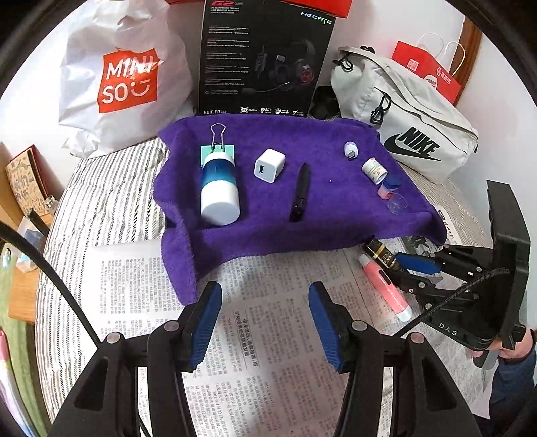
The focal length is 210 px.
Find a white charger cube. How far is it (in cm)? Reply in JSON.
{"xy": [269, 165], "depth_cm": 22.0}
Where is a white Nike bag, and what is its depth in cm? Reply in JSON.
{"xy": [403, 128], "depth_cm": 28.2}
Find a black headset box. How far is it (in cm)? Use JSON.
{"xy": [265, 61], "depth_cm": 24.5}
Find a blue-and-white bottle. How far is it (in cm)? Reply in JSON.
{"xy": [219, 188], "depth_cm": 17.7}
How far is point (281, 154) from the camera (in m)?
0.23
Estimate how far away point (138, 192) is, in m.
0.21
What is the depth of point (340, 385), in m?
0.13
